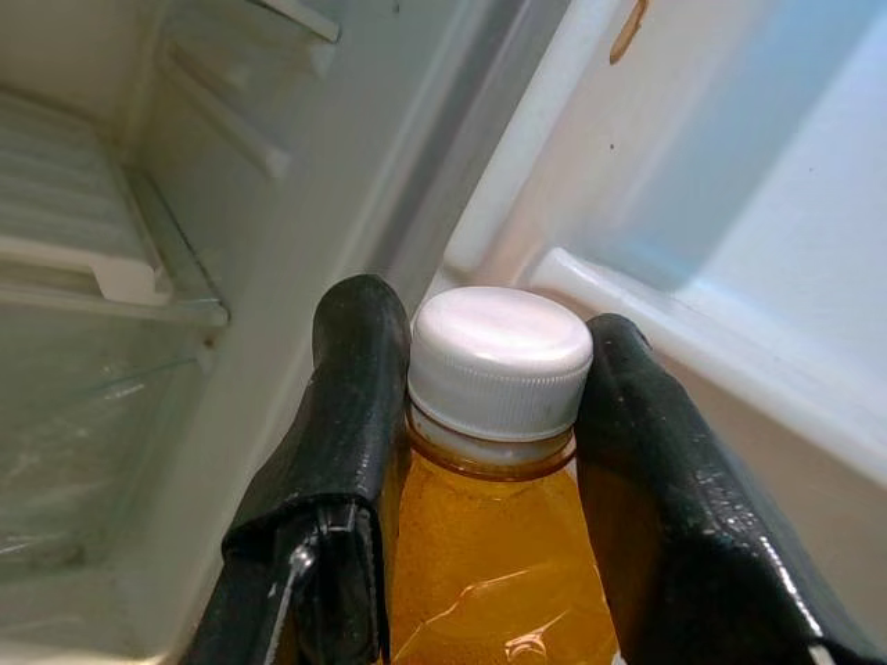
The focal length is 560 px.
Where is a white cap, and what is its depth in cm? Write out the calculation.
Pixel: (501, 359)
Edge pixels: (412, 355), (587, 373)
Size in the image = √((587 - 412)² + (373 - 355)²) = 176 px
True size ≈ 2.6 cm
Depth = focal length × true size / size in the image = 560 × 2.6 / 176 = 8.3 cm
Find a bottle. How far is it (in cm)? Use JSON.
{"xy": [496, 582], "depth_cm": 9.4}
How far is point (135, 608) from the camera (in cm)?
37.1
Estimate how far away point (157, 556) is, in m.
0.363
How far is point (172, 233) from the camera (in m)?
0.371
